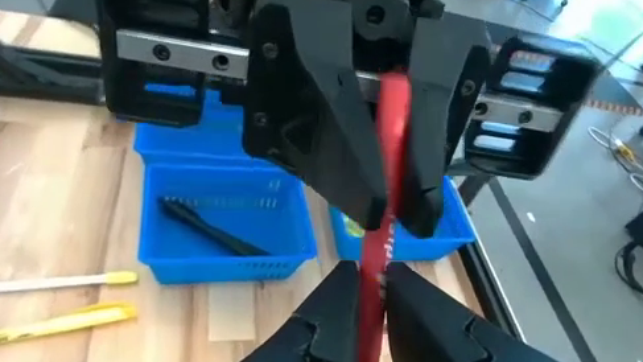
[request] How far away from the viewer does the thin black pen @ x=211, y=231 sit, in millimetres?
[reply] 431 mm from the camera.
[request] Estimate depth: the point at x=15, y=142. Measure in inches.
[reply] Close to 18.4 in.
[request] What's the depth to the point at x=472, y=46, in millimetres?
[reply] I'd say 148 mm.
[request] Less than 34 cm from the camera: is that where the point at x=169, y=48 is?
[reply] Yes
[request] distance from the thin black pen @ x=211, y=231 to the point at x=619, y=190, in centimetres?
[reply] Roughly 253.1 cm in a straight line.
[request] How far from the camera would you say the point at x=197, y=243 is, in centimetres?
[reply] The point at x=197, y=243 sits about 43.2 cm away.
